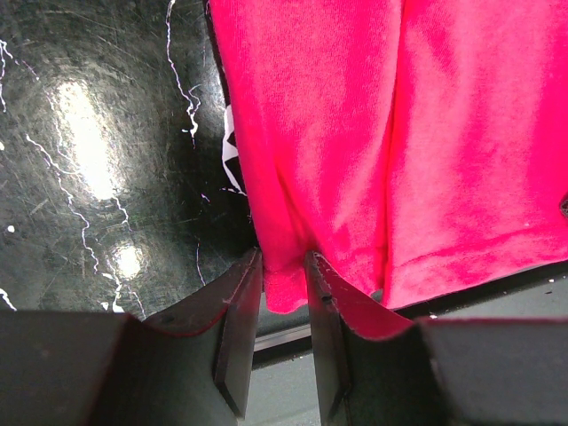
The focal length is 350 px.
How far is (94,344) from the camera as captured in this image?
0.03 metres

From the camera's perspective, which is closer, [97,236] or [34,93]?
[34,93]

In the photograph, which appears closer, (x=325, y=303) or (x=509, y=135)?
(x=325, y=303)

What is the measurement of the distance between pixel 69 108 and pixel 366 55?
4.06 inches

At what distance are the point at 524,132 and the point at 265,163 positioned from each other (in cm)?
12.4

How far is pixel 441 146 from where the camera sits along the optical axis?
0.15 meters

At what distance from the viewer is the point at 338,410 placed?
0.07 metres

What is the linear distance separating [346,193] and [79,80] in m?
0.10

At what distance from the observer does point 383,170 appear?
144 mm

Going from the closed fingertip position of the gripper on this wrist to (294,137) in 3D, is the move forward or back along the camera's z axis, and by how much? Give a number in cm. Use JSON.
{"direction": "back", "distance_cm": 2.0}

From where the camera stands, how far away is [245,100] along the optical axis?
4.68 inches

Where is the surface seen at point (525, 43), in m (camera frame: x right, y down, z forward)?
(0.101, -0.072, 0.143)

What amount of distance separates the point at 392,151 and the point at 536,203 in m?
0.09

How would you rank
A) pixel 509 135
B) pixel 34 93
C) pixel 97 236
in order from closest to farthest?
pixel 34 93 < pixel 97 236 < pixel 509 135

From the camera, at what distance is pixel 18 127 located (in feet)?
0.36

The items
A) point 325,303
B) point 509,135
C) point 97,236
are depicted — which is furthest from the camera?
point 509,135

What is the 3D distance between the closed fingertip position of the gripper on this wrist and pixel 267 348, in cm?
5.5

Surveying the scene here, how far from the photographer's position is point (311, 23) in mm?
117

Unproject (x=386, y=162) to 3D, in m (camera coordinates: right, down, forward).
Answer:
(0.042, -0.022, 0.144)

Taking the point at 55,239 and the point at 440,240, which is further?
the point at 440,240

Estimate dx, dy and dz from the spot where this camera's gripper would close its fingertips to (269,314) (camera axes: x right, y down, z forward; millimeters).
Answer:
(-6, 28, 18)

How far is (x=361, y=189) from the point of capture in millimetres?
143

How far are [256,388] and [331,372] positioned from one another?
5.06 inches

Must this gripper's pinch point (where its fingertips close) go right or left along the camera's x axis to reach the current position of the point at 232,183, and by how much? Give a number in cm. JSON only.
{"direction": "left", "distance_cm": 1.9}

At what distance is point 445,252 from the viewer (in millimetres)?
168

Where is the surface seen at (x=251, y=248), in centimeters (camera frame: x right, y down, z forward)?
(-1.4, 1.4, 14.5)

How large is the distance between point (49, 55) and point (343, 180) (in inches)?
4.27
